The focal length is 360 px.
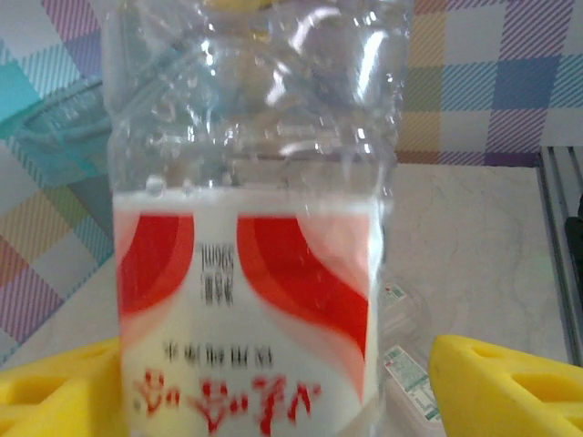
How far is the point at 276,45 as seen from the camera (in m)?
0.07

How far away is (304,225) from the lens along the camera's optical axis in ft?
0.20

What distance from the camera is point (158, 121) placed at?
6.6 cm

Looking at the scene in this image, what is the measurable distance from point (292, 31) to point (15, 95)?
2.098 feet

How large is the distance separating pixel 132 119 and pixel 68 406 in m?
0.05

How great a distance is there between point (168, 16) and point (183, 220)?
0.04 m

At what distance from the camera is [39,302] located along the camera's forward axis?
1.934 feet

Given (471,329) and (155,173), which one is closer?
(155,173)

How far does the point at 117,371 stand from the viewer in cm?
7.7

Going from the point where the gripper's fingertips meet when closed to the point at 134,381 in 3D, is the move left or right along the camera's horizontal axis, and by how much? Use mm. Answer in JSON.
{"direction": "left", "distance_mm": 29}

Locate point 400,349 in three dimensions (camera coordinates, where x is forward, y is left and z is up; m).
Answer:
(0.355, -0.114, -0.129)

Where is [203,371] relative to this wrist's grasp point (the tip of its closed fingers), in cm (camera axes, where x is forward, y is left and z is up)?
(-3.0, 1.5, 0.8)

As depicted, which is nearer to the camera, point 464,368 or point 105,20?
point 464,368

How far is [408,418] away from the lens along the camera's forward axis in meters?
0.32

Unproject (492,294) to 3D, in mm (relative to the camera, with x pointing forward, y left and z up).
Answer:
(445, -259, -94)

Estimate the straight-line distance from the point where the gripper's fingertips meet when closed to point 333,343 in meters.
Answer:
0.03

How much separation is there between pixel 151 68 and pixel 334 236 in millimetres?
47

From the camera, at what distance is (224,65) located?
0.215ft

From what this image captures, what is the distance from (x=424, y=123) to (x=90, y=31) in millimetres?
650

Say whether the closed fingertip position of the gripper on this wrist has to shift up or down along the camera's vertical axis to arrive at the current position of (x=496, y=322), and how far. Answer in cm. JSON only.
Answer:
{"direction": "down", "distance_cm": 8.6}

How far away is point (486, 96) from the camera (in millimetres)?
645

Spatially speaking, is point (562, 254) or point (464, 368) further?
point (562, 254)

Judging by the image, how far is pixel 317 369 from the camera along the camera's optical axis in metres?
0.06

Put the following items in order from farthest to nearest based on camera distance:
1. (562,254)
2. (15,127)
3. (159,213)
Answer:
(15,127) → (562,254) → (159,213)

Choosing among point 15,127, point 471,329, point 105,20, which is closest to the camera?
point 471,329

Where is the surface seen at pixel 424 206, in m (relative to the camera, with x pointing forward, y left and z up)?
(0.601, -0.233, 0.023)
